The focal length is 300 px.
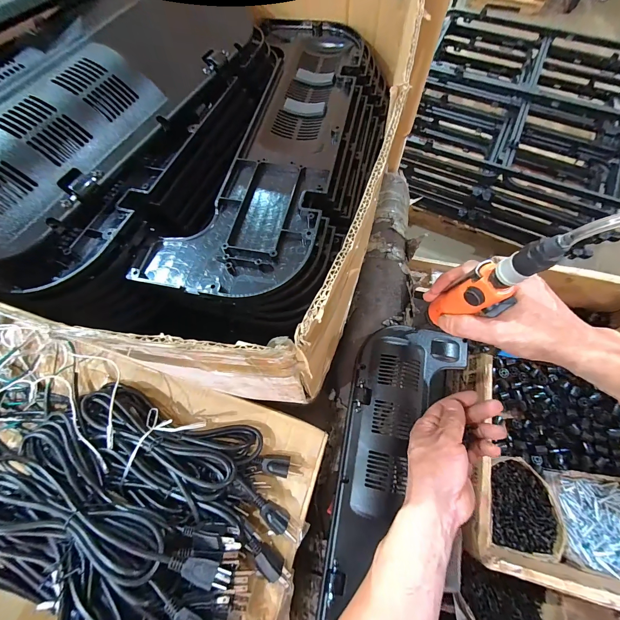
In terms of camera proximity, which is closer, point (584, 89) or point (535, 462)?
point (535, 462)

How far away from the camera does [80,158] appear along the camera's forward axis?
0.29 meters

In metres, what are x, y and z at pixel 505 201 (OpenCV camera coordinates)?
(0.825, -0.460, 1.277)

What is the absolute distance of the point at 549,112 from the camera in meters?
1.35

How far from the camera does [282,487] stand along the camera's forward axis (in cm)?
40.7

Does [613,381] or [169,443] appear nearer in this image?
[613,381]

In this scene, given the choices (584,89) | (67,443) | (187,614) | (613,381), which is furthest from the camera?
(584,89)

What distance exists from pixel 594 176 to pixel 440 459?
73.41 inches

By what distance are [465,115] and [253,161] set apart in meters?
1.64

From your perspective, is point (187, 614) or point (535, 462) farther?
point (535, 462)

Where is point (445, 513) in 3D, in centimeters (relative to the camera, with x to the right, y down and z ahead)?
(14.1, 21.2, 31.4)

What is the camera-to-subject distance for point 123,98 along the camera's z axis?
12.40 inches

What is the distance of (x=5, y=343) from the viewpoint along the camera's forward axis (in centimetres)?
48.5

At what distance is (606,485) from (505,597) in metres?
0.27

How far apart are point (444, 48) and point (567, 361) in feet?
7.20

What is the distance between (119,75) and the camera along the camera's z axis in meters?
0.32

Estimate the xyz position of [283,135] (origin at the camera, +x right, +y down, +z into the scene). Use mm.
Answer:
(-34, -225, 390)

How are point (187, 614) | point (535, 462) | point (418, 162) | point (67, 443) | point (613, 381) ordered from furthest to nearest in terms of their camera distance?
point (418, 162) → point (535, 462) → point (67, 443) → point (187, 614) → point (613, 381)

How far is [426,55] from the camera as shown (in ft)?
1.59

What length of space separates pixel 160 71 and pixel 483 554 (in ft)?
2.50

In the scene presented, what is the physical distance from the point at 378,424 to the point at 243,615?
0.28 meters

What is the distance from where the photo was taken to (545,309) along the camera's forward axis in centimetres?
29.0

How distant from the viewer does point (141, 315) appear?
1.049 feet
